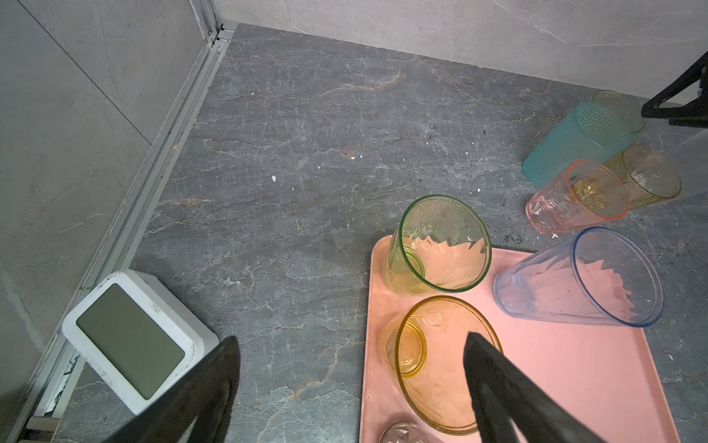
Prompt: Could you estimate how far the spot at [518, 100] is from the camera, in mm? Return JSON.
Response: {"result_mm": 508}

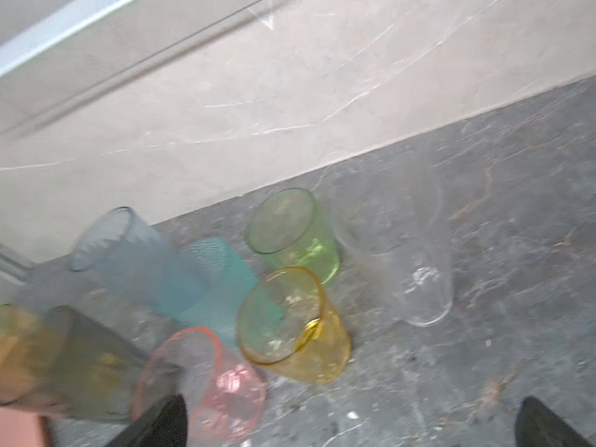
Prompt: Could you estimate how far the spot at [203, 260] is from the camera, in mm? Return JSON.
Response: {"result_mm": 383}

